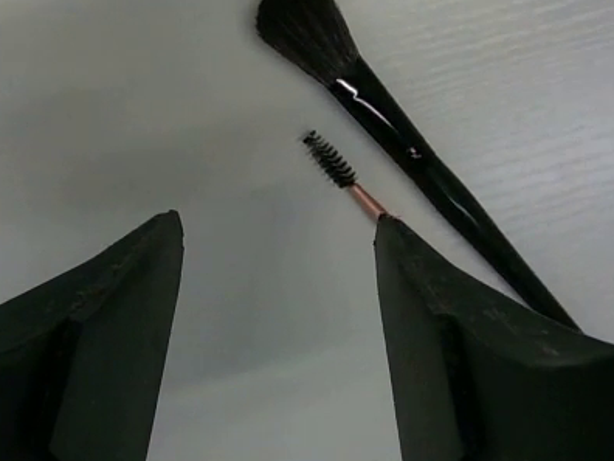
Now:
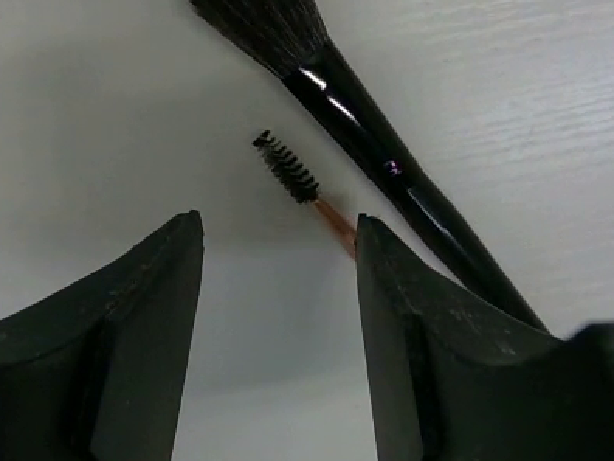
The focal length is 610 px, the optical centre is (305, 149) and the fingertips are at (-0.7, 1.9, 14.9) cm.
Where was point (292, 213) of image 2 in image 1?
[332, 197]
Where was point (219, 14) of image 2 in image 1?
[280, 38]
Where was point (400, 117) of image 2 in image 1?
[417, 114]
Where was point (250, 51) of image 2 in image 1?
[303, 66]
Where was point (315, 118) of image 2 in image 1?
[353, 117]
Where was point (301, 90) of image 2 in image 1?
[341, 95]
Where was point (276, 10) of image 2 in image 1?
[322, 33]
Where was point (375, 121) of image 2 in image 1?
[398, 117]
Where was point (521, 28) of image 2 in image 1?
[503, 42]
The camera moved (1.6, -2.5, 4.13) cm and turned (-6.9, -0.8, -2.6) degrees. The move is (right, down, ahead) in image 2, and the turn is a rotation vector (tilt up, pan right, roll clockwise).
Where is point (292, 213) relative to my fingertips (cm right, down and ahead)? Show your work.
Match in image 1: (332, 197)
Lens distortion: small
Without the rotation = (332, 197) rotated by (6.9, 0.8, 2.6) degrees = (340, 125)
Parallax in y = 125 - 213 = -88 px
Pixels from centre = 125 - 149 = -24 px
Depth = (focal length * move down - pixels from centre * move ahead) / parallax = (610 * (-2.5) - (-24) * 4.13) / (-88) = (-1525 - (-99.12)) / (-88) = -1425.88 / (-88) = 16.2 cm
Right of the camera = (x - centre x) * depth / focal length = (292 - 305) * 16.2 / 610 = -0.3 cm
Down from the camera = (y - centre y) * depth / focal length = (213 - 149) * 16.2 / 610 = 1.7 cm
Offset = (right, down, depth) - fingertips = (-0.3, 1.7, 16.2) - (-0.7, 1.9, 14.9) = (0.4, -0.2, 1.3) cm
Would the fingertips close on that exact spot? maybe
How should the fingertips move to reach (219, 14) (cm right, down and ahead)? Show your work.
Match in image 1: (280, 38)
Lens distortion: small
Without the rotation = (280, 38) rotated by (6.9, 0.8, 2.6) degrees = (295, -41)
Parallax in x = 295 - 219 = 76 px
Pixels from centre = 295 - 305 = -10 px
Depth = (focal length * move right - pixels from centre * move ahead) / parallax = (610 * 1.6 - (-10) * 4.13) / 76 = (976 - (-41.3)) / 76 = 1017.3 / 76 = 13.4 cm
Right of the camera = (x - centre x) * depth / focal length = (219 - 305) * 13.4 / 610 = -1.9 cm
Down from the camera = (y - centre y) * depth / focal length = (14 - 149) * 13.4 / 610 = -3.0 cm
Offset = (right, down, depth) - fingertips = (-1.9, -3.0, 13.4) - (-0.7, 1.9, 14.9) = (-1.2, -4.9, -1.5) cm
Would the fingertips close on that exact spot? no
